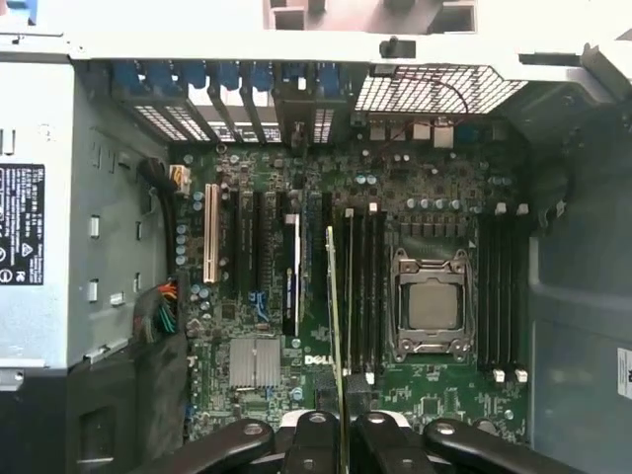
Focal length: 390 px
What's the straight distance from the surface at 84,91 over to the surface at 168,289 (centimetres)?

approximately 15.8 cm

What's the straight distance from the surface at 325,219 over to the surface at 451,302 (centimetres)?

approximately 13.5 cm

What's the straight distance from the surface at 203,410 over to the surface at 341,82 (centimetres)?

approximately 29.5 cm

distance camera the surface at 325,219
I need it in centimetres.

approximately 34.6 cm

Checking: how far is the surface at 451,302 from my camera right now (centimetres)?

approximately 34.9 cm

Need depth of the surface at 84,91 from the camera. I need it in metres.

approximately 0.217 m

